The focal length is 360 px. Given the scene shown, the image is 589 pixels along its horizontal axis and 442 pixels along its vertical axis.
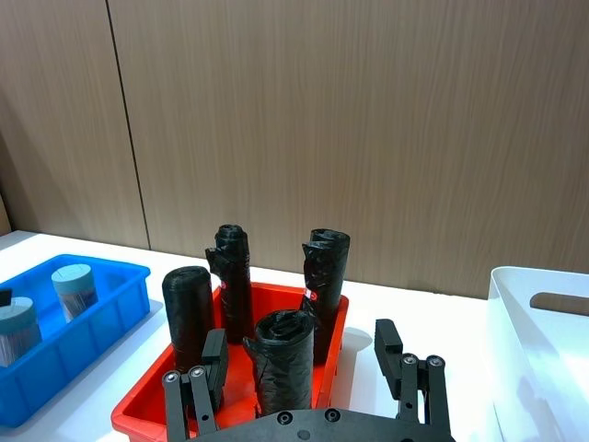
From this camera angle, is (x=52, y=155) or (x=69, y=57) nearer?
(x=69, y=57)

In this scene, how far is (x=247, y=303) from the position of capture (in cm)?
46.7

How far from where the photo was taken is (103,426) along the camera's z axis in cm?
37.3

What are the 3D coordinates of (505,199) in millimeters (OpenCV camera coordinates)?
(306, -32, 517)

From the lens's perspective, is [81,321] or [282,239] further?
[282,239]

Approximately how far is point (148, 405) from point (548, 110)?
0.58m

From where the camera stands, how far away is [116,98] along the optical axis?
65.7 cm

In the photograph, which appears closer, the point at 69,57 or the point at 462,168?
the point at 462,168

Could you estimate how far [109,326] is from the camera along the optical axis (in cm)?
47.6

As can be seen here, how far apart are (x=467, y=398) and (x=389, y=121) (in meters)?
0.37

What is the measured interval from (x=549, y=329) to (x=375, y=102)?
388 mm

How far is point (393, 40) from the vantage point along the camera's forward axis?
49.2cm

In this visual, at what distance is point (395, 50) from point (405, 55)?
1.6 centimetres

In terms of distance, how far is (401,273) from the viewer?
23.95 inches

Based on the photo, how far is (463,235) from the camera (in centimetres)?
55.4

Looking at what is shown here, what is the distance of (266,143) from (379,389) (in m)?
0.40

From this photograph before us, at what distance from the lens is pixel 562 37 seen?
1.421ft

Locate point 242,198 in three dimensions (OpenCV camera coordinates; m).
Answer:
(-0.090, -0.041, 0.651)

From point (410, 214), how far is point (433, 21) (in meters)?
0.27

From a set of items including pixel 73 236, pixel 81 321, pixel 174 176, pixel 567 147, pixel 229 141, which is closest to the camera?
pixel 81 321

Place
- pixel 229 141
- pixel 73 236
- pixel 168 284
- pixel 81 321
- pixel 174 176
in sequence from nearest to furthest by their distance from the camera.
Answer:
1. pixel 168 284
2. pixel 81 321
3. pixel 229 141
4. pixel 174 176
5. pixel 73 236

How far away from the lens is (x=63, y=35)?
2.102ft

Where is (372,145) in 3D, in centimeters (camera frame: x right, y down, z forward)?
(12.0, -11.4, 55.0)
